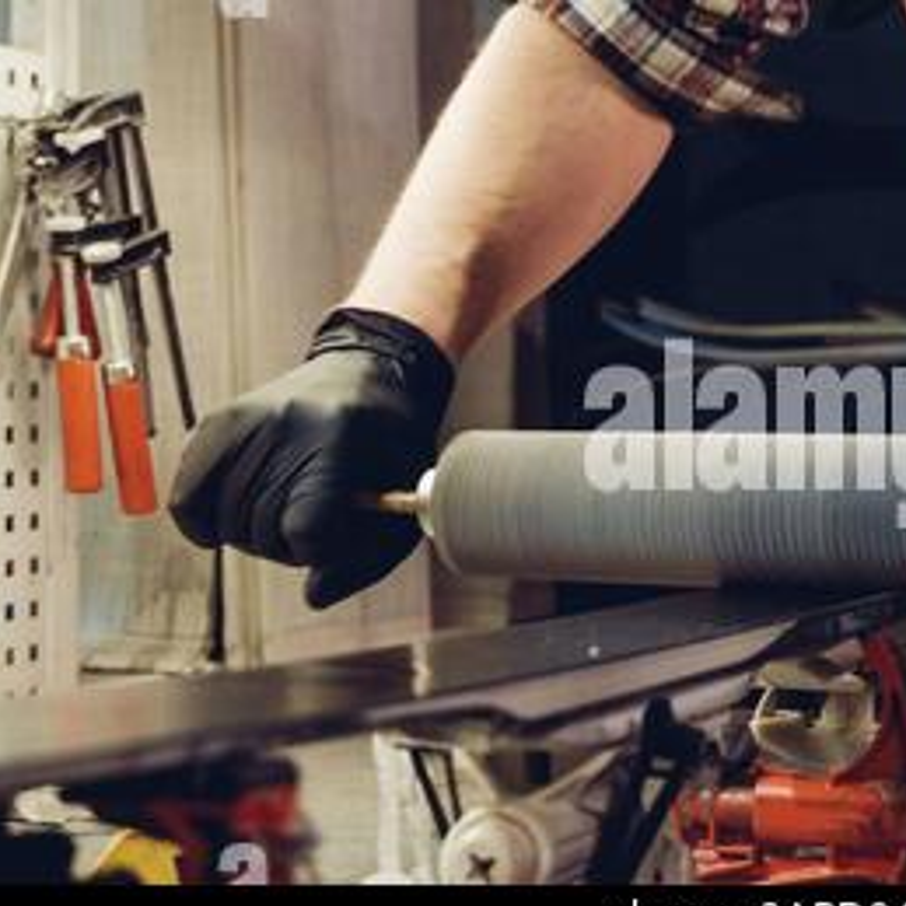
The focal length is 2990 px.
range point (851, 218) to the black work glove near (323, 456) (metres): 0.4
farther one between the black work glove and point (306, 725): black work glove
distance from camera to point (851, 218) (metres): 1.6
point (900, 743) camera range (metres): 1.4
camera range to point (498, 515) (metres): 1.2
